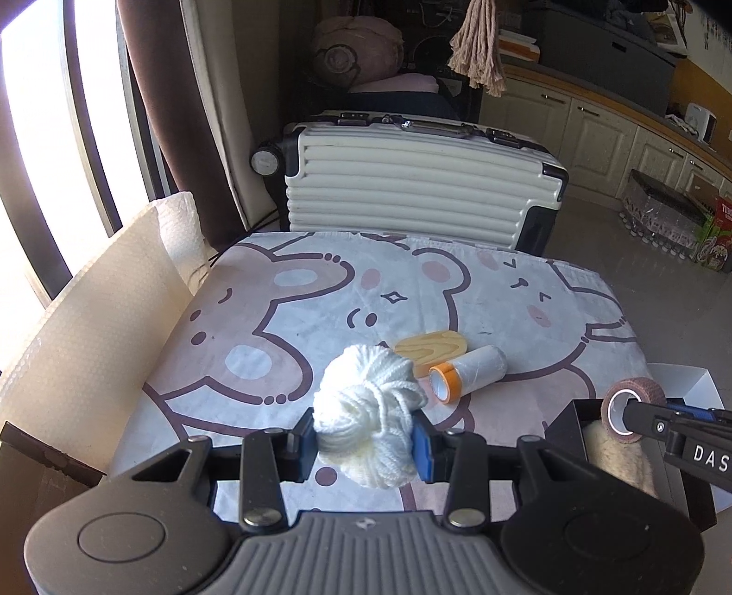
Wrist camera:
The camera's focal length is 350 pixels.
For the surface at <336, 146> and the surface at <463, 382>, how much farther from the camera is the first?
[A] 16.5 centimeters
[B] 10.0 centimeters
[C] 44.9 centimeters
[D] 27.3 centimeters

[A] 16.5 centimeters

How far does the camera sit from the surface at <165, 208>?
[A] 144.3 centimeters
[B] 81.2 centimeters
[C] 45.7 centimeters
[D] 256.5 centimeters

[C] 45.7 centimeters

I'd like the distance from the camera to the surface at <96, 463>.
[A] 6.7 centimeters
[B] 3.2 centimeters
[C] 29.0 centimeters
[D] 14.0 centimeters

[C] 29.0 centimeters

